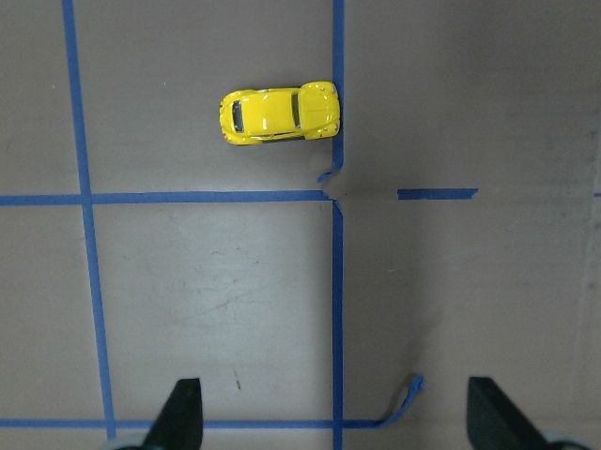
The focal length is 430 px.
the car offset from the fingertips along pointing direction: 22.0 cm
the car left/right of gripper: left
